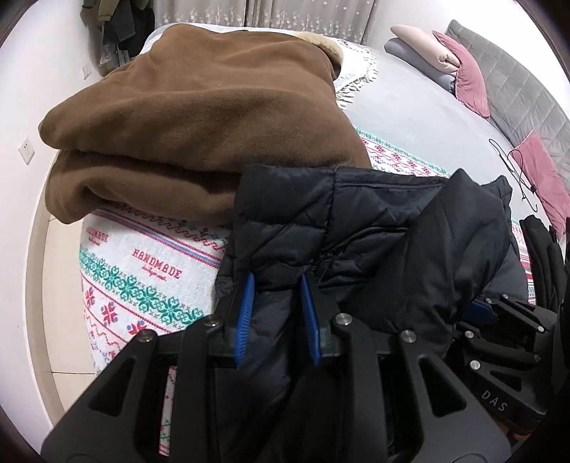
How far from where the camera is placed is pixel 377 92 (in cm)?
36.7

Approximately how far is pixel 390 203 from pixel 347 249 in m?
0.035

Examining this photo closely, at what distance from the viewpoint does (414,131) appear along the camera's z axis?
303mm

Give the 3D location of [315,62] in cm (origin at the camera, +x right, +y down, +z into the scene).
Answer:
(4.9, -21.1, 21.8)

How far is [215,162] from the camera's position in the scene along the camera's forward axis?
11.3 cm

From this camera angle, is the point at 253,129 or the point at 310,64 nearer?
the point at 253,129

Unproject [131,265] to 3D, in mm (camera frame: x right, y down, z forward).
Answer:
(-98, 26, 122)

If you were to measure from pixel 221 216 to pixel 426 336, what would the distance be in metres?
0.134

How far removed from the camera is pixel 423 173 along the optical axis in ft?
0.774

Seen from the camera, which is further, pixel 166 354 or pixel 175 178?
pixel 175 178

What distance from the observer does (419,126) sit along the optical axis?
0.323 m

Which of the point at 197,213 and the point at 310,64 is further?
the point at 310,64

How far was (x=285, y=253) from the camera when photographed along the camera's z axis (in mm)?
109

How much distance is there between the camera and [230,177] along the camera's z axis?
12.9 cm

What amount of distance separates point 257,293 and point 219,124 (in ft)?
0.308

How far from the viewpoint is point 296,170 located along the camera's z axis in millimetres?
103

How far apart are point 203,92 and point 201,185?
0.184 feet

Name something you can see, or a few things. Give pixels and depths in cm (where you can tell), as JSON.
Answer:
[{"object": "grey headboard", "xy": [516, 93]}, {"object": "patterned knit blanket", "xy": [149, 281], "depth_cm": 11.9}]
